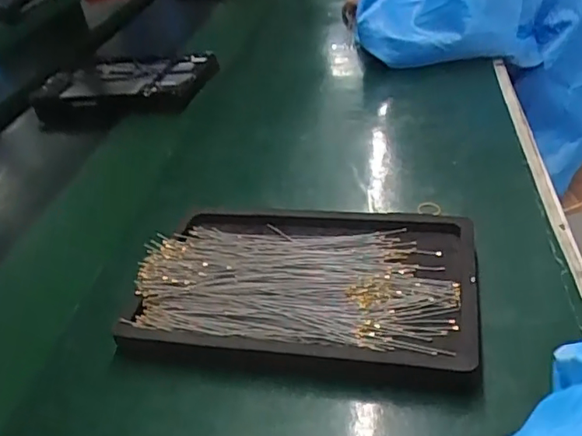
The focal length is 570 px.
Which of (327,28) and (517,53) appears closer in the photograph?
(517,53)

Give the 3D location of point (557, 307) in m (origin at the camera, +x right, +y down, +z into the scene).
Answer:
(0.183, 0.062, 0.388)

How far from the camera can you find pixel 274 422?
13.60 inches

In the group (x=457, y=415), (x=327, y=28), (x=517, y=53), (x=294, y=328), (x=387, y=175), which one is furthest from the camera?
(x=327, y=28)

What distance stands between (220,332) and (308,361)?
0.222 ft

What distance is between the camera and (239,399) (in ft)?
1.196

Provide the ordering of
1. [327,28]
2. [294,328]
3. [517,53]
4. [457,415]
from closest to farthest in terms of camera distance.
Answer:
[457,415] → [294,328] → [517,53] → [327,28]

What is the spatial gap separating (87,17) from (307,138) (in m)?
1.456

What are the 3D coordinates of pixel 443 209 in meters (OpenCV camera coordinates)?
(0.135, -0.007, 0.499)

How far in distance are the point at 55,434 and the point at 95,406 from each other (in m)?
0.028

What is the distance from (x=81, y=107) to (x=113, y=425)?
545 millimetres

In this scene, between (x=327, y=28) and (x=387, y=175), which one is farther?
(x=327, y=28)

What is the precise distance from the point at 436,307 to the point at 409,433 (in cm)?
9.2

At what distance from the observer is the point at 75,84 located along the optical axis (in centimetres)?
85.9

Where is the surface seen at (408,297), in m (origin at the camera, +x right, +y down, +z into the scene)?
(0.083, 0.055, 0.396)

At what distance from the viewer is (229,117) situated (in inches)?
27.00

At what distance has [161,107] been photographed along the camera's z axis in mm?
744

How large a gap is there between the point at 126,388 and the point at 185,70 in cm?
54.9

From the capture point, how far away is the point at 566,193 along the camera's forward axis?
38.08 inches

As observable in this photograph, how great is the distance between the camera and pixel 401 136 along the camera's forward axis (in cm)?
61.5

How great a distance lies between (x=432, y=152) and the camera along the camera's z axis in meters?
0.586

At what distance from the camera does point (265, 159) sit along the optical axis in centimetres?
63.4

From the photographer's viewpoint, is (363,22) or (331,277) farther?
(363,22)
